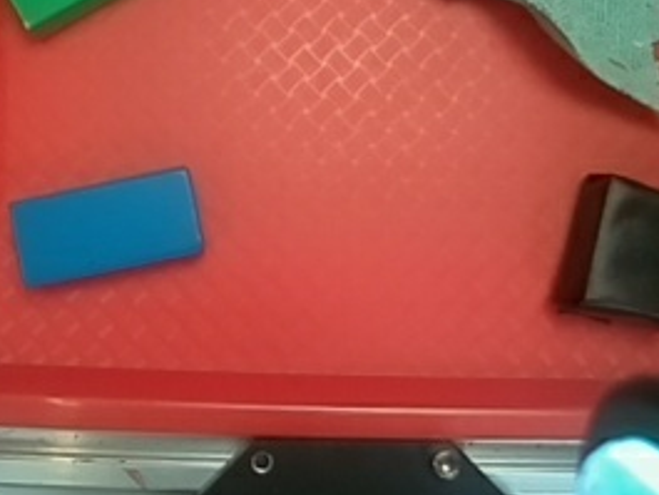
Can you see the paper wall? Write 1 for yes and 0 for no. 0
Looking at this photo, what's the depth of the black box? approximately 10.5 inches
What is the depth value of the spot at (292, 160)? approximately 10.7 inches
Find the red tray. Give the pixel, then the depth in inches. (299, 384), 10.5 inches
